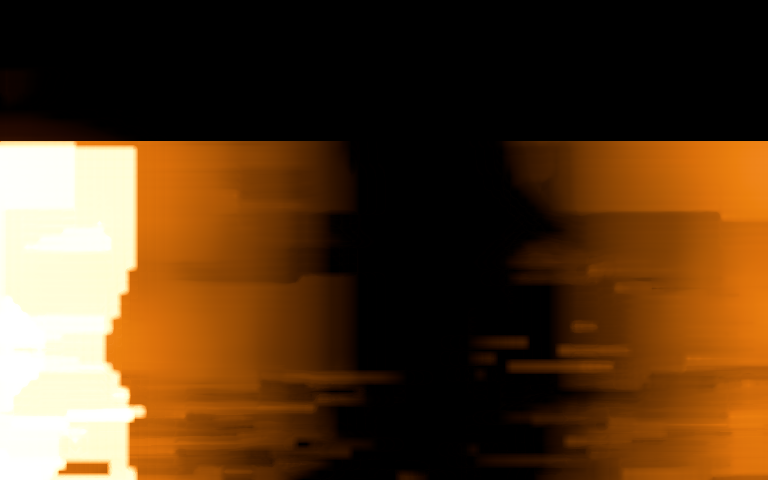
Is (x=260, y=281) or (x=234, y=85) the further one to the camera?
(x=260, y=281)

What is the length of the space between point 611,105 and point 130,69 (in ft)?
0.25

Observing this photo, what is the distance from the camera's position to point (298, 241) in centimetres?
21.7

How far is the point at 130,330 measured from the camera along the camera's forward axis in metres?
0.21

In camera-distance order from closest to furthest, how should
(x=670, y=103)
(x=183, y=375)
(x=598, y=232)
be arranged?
1. (x=670, y=103)
2. (x=183, y=375)
3. (x=598, y=232)

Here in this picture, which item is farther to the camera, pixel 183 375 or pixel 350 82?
pixel 183 375

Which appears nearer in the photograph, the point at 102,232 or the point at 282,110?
the point at 282,110

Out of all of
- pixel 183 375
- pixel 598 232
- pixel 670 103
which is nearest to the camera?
pixel 670 103

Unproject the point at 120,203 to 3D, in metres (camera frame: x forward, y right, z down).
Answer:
(0.211, -0.077, -0.011)

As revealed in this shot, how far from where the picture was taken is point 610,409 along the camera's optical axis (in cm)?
22.1

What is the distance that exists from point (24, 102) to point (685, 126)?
112mm

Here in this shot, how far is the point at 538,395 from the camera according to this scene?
0.721 ft

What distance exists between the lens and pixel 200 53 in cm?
8.9

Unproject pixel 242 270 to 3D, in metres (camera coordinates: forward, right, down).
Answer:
(0.214, -0.042, 0.009)

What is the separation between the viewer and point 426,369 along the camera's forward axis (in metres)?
0.22

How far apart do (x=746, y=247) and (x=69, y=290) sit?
21.0 cm

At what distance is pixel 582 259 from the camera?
0.23 m

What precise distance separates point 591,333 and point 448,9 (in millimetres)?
172

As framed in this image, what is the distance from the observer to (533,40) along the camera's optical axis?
0.275 feet

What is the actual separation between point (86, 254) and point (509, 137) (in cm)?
13.3

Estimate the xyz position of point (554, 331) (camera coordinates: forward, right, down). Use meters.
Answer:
(0.225, 0.053, 0.029)

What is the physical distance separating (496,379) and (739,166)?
4.21 inches

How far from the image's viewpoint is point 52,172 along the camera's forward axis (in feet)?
0.69
